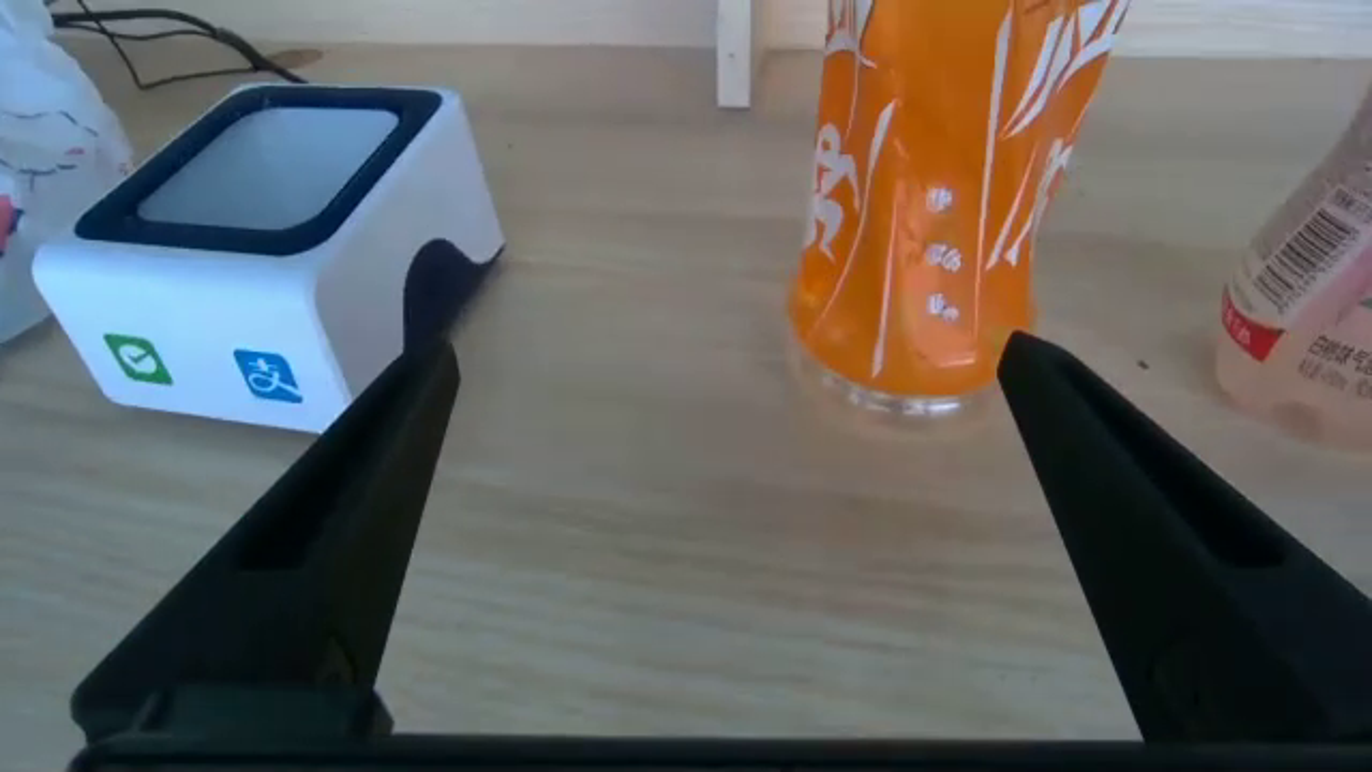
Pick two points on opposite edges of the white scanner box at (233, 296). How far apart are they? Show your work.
Physical span ≈ 14.9 cm
Opposite edges: (107, 396), (463, 114)
Apparent span = sqrt((463 - 107)^2 + (396 - 114)^2) = 454 px
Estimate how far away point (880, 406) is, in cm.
22.2
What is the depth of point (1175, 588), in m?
0.08
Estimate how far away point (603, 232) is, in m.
0.31
